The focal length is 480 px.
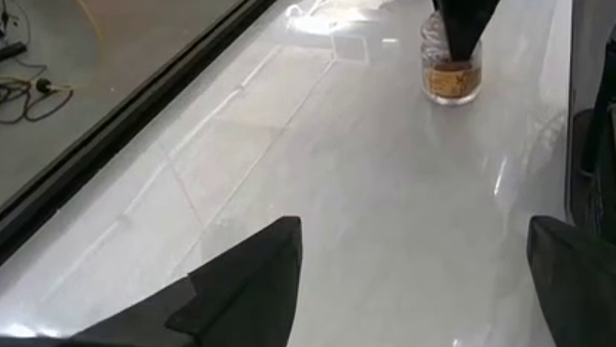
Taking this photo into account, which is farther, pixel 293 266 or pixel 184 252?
pixel 184 252

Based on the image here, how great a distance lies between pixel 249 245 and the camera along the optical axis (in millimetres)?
92

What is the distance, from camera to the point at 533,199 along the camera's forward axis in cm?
25.3

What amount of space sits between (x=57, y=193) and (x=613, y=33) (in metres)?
0.340

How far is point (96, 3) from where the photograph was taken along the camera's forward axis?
9.804 ft

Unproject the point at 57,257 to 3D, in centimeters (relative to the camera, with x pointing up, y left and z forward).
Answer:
(-4.9, 14.6, 30.6)

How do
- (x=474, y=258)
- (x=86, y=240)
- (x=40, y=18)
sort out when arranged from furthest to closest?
(x=40, y=18), (x=86, y=240), (x=474, y=258)

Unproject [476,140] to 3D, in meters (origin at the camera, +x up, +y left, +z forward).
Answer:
(0.021, -0.108, 0.296)

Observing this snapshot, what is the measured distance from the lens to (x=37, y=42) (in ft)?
8.946

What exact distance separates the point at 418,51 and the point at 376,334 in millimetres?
246

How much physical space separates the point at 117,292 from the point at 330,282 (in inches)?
4.59

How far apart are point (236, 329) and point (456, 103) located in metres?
0.283

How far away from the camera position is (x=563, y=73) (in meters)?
0.324

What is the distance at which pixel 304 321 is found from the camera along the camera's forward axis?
0.775 ft

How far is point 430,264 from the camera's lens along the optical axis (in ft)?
0.790

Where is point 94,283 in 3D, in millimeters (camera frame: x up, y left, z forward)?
(-60, 116, 284)

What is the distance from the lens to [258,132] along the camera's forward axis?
350mm

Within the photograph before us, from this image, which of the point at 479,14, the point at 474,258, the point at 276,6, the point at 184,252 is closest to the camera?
the point at 474,258

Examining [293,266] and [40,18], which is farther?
[40,18]

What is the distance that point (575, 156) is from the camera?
25.9 centimetres

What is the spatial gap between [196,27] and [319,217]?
2398mm

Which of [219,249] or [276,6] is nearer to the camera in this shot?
[219,249]

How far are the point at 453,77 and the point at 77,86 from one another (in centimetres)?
228.4
